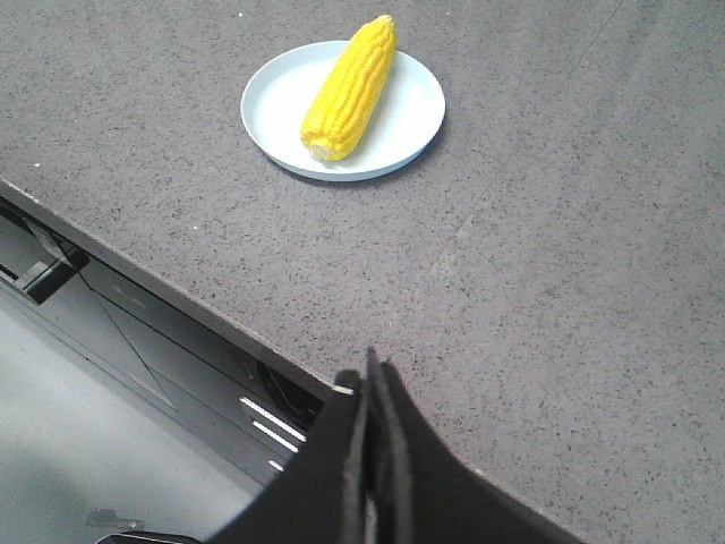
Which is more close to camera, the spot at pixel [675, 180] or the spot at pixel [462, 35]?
spot at pixel [675, 180]
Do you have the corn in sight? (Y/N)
Y.
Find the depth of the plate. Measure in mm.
518
